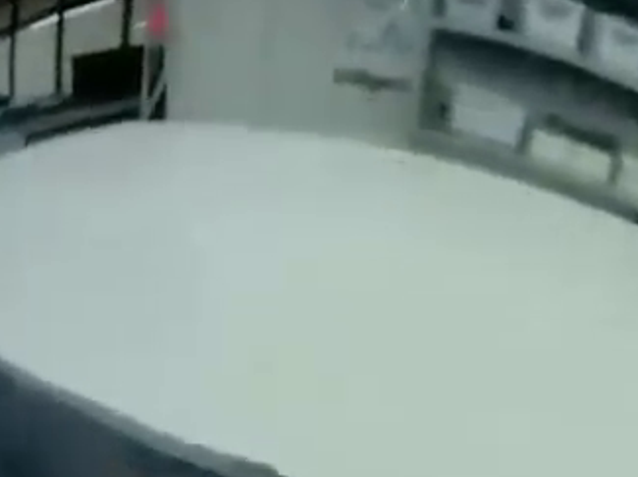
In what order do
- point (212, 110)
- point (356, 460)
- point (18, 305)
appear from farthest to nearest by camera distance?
point (212, 110) > point (18, 305) > point (356, 460)

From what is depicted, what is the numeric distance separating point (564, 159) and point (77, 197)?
2.164m

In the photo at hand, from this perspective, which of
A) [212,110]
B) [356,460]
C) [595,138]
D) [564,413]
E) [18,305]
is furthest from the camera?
[212,110]

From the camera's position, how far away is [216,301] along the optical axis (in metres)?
0.234

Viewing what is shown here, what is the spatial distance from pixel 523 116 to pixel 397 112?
78.5 cm

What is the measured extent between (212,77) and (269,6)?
0.626 metres

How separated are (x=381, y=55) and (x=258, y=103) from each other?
2.810ft

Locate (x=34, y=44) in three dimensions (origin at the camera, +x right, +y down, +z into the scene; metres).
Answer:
(-3.035, -2.411, 3.496)

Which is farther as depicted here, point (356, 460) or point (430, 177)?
point (430, 177)

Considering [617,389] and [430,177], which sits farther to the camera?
[430,177]

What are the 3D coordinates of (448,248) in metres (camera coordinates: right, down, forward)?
(0.114, 0.006, 0.358)

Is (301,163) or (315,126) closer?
(301,163)

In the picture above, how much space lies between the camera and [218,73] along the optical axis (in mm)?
2663

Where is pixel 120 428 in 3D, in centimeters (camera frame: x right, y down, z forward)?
(-8.0, 7.2, 13.9)

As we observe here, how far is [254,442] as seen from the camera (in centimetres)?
14.2

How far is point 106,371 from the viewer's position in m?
0.168

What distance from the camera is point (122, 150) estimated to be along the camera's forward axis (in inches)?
27.13

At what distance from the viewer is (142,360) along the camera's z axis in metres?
0.179

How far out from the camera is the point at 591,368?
8.36 inches

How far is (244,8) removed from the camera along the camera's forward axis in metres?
2.472

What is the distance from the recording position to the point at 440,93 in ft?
7.013

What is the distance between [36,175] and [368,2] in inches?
91.89

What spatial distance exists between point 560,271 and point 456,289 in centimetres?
15.3
